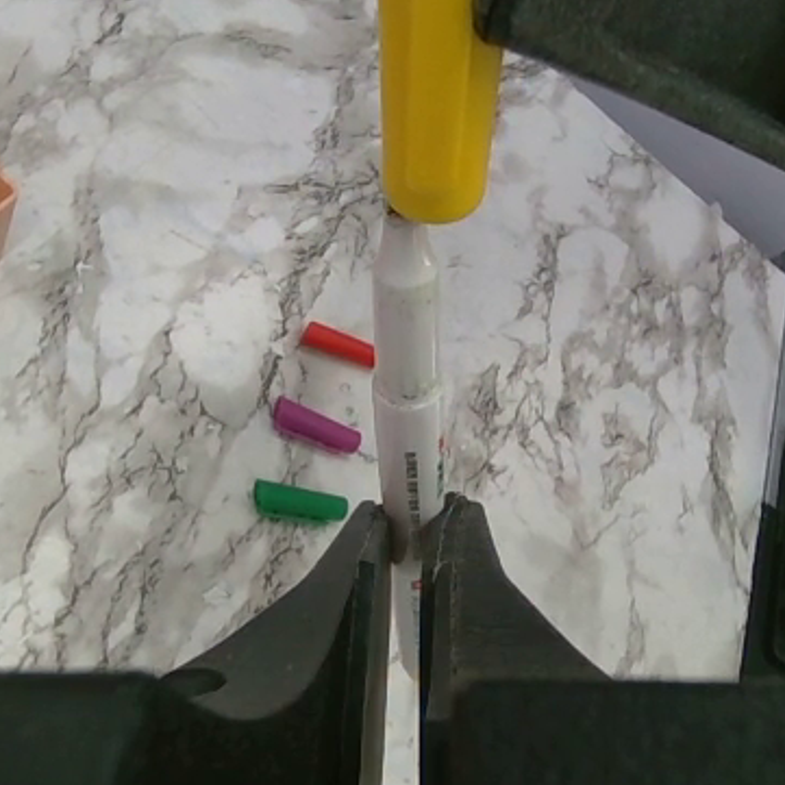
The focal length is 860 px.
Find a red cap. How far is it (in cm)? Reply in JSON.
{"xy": [320, 338], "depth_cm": 40.6}
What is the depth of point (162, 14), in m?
0.452
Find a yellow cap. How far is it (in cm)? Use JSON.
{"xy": [440, 77], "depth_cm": 7.2}
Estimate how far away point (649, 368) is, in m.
0.551
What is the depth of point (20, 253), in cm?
35.1
